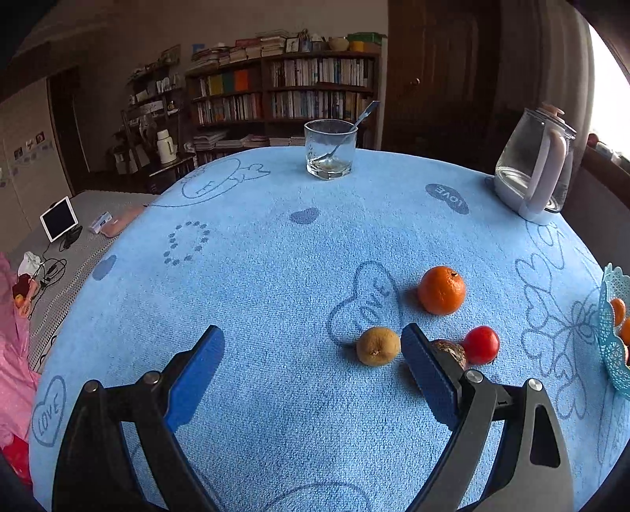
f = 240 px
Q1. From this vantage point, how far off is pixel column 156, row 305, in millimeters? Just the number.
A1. 168

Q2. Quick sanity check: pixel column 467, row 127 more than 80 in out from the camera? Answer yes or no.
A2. no

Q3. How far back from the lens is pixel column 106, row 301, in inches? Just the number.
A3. 6.4

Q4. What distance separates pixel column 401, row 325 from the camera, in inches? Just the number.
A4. 6.6

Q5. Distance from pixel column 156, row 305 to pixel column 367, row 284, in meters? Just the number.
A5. 0.176

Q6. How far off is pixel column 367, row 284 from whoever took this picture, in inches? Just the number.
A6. 7.6

